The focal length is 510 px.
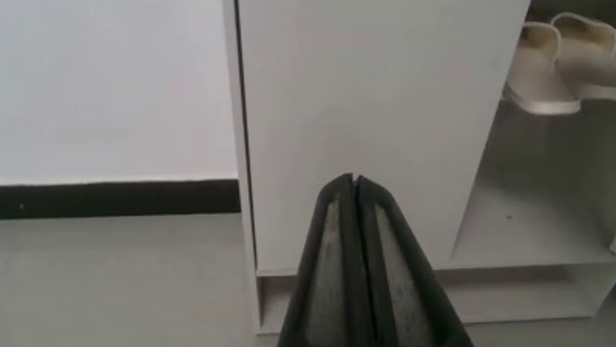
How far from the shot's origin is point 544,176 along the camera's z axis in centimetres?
84.5

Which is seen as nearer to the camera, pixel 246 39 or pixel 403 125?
pixel 246 39

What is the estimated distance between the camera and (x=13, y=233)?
914 mm

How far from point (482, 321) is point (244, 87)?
0.542 meters

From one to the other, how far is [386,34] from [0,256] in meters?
0.780

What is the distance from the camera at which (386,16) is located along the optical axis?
45.0cm

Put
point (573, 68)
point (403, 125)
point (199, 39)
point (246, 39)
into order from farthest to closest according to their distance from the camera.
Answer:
point (199, 39) → point (573, 68) → point (403, 125) → point (246, 39)

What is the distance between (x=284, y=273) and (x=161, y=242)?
1.155 ft

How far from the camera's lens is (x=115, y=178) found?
0.907m

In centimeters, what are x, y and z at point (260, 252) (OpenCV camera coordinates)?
(-5.8, 9.6, 61.2)

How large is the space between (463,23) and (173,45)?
45.9 centimetres

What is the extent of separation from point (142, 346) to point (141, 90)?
39.7 centimetres

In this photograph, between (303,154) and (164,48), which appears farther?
(164,48)

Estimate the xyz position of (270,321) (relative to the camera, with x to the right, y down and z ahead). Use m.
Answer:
(-0.056, 0.223, 0.748)

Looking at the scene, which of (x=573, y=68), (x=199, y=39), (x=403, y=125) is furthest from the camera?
(x=199, y=39)

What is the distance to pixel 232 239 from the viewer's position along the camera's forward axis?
3.002ft

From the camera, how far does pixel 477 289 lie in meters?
0.801

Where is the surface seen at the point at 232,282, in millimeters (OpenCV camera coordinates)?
(-128, 185, 843)

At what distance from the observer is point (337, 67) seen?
0.473m

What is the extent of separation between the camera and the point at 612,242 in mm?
707

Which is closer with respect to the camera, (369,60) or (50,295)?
(369,60)

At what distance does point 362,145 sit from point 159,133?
1.466 feet

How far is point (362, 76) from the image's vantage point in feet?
1.585
